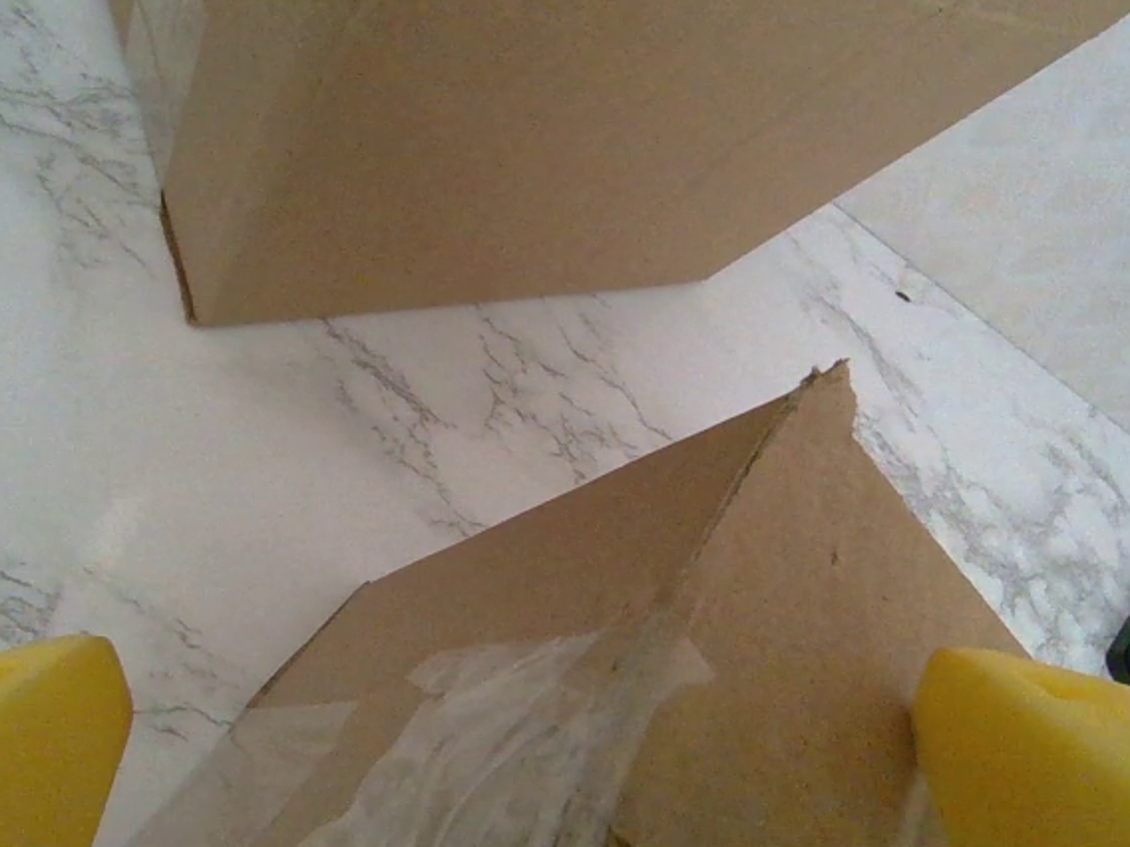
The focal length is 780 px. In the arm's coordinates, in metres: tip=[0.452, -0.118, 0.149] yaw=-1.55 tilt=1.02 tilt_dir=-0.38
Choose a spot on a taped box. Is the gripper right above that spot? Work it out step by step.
Taped box: at (625, 704)
Going straight down, the gripper lands at: (518, 684)
Offset right in the picture ≈ 0.001 m
Offset up in the picture ≈ -0.003 m
Picture right, in the arm's axes = (cos(yaw), sin(yaw)) = (cos(-1.55), sin(-1.55)) = (0.021, -1.000)
Picture up, in the arm's axes = (-sin(yaw), cos(yaw)) = (1.000, 0.021)
Move = offset right × picture right + offset up × picture up = 0.001 × (0.021, -1.000) + (-0.003) × (1.000, 0.021) = (-0.003, -0.001) m
Goal = tip + move = (0.452, -0.118) + (-0.003, -0.001) = (0.449, -0.119) m
Distance to move = √((-0.003)² + (-0.001)²) = 0.003 m
Lined up (within 0.02 m)? 0.003 < 0.02, so yes
